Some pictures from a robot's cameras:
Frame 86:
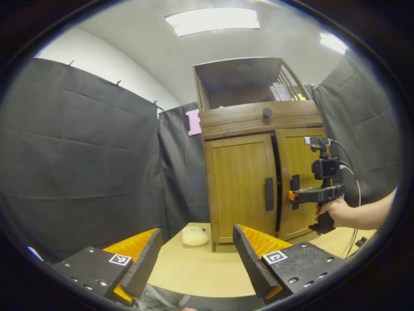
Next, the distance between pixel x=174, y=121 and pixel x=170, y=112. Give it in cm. approx. 15.2 cm
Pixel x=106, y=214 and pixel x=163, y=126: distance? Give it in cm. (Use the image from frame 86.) approx. 97.9 cm
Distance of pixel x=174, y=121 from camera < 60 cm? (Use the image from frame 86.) no
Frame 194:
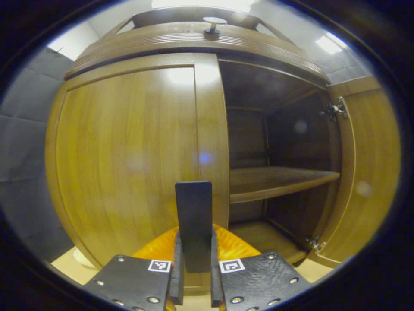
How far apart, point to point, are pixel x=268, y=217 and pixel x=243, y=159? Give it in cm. approx. 25.9 cm
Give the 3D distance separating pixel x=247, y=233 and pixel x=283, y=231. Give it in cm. approx. 12.2 cm
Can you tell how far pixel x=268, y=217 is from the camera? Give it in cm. approx. 41.5 cm
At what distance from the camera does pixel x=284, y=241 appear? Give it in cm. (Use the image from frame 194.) approx. 27.8 cm
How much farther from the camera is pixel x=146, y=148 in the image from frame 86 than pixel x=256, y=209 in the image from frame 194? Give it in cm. 70.2 cm
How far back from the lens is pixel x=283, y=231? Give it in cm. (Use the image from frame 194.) approx. 32.8 cm
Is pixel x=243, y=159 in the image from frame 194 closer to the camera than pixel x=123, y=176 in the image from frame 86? yes
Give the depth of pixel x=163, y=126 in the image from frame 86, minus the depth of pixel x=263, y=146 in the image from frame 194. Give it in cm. 75.7 cm
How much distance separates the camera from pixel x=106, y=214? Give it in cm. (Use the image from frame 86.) approx. 64.5 cm
